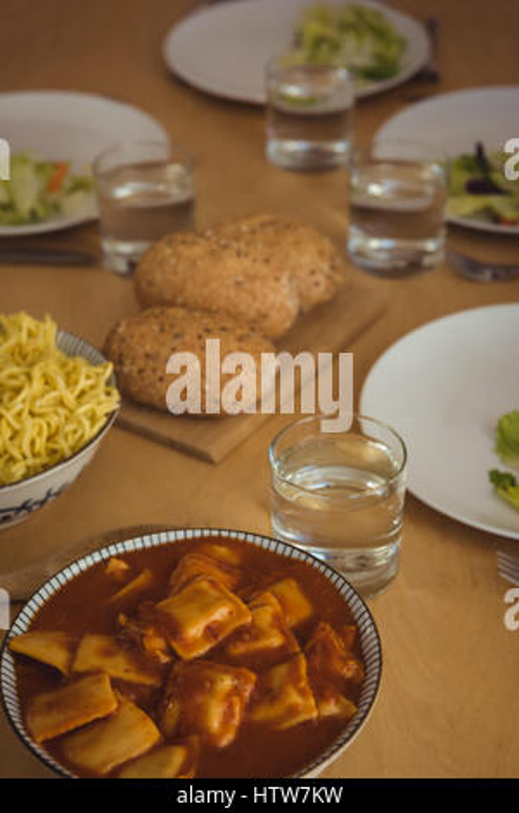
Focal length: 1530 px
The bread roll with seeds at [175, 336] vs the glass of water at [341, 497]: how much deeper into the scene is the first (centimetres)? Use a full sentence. Behind the glass of water at [341, 497], at a greater camera distance, sits the bread roll with seeds at [175, 336], by 15.1 centimeters.
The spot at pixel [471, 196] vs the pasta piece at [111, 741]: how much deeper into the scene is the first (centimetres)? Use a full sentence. Behind the pasta piece at [111, 741], at a greater camera distance, sits the spot at pixel [471, 196], by 46.6 centimeters.
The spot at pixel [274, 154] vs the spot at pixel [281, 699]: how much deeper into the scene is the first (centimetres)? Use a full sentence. Behind the spot at pixel [281, 699], at a greater camera distance, sits the spot at pixel [274, 154], by 55.0 centimeters.
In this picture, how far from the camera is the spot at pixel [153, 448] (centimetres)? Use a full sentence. In camera coordinates, the spot at pixel [153, 448] has a depth of 95.0 centimeters.
